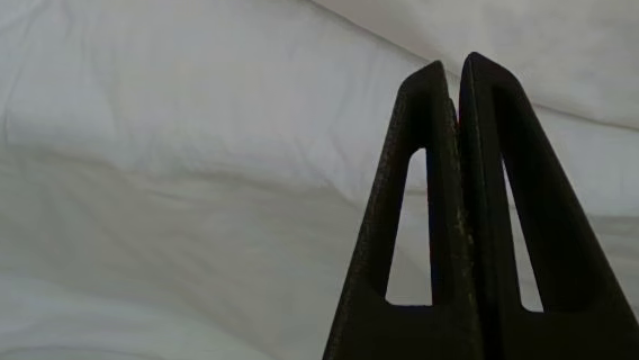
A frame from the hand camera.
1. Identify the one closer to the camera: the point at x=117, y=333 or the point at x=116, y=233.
The point at x=116, y=233.
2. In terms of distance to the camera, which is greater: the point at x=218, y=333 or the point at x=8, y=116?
The point at x=218, y=333.
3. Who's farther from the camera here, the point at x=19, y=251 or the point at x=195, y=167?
The point at x=19, y=251.
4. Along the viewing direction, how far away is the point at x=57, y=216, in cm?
55.6 centimetres.
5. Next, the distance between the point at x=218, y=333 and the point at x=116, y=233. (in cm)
12.2 centimetres.
